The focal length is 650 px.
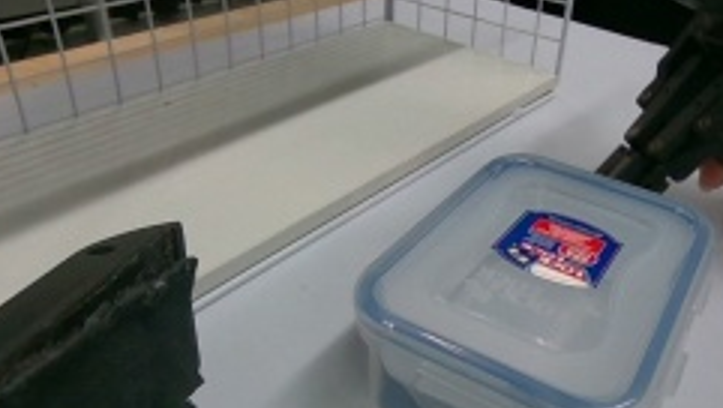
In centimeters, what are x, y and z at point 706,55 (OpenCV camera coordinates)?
(15.0, -6.5, 26.8)

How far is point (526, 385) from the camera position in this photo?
16.4cm

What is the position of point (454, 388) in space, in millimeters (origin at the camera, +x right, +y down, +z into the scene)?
(26, 51, 175)

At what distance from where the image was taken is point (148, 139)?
35.3 centimetres

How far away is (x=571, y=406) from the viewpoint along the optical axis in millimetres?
158

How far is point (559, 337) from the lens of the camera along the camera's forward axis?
0.585ft

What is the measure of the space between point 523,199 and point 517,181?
0.043 feet

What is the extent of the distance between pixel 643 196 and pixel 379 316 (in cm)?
12.1

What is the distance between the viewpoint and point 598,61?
51.4 cm

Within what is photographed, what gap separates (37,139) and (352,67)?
0.621 feet

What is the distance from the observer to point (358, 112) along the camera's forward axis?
384 mm

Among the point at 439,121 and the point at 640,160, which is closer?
the point at 640,160

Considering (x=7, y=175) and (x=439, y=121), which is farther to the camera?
(x=439, y=121)

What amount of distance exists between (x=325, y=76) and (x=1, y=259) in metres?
0.222

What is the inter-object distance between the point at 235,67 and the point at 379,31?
0.414 feet

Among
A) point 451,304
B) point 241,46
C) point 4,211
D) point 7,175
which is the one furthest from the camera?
point 241,46

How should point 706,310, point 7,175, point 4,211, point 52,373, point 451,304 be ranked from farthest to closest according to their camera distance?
point 7,175
point 4,211
point 706,310
point 451,304
point 52,373

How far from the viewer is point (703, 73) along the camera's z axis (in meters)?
0.269

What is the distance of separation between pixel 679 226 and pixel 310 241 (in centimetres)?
15.8

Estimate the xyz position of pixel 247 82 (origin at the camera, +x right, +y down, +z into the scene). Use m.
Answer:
(-0.068, -0.075, 0.418)

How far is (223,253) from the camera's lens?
274 millimetres

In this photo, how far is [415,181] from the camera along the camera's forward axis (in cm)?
34.9

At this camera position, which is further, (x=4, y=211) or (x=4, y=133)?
(x=4, y=133)
